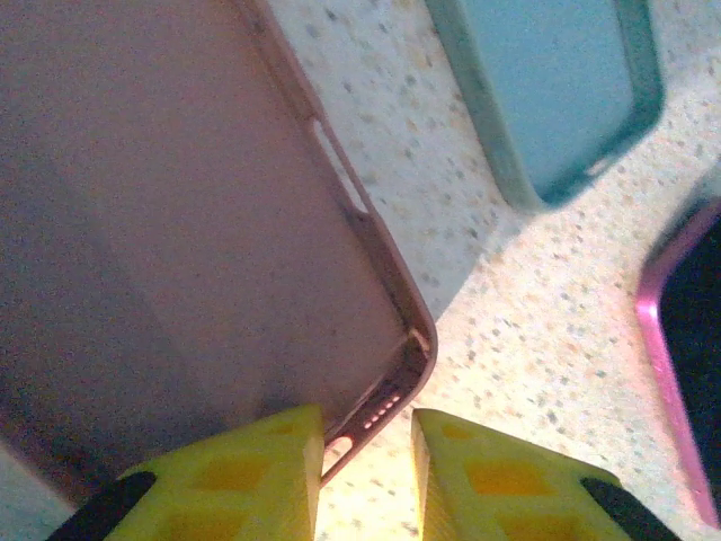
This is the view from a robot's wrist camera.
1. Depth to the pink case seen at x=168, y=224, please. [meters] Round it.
Around 0.08 meters
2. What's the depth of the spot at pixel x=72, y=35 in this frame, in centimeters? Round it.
Around 7 centimeters
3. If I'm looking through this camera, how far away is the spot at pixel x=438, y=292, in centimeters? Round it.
Around 12 centimeters
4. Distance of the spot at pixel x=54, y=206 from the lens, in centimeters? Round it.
Around 7 centimeters
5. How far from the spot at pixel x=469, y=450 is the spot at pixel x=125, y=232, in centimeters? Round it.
Around 7 centimeters
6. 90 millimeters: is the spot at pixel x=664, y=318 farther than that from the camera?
Yes
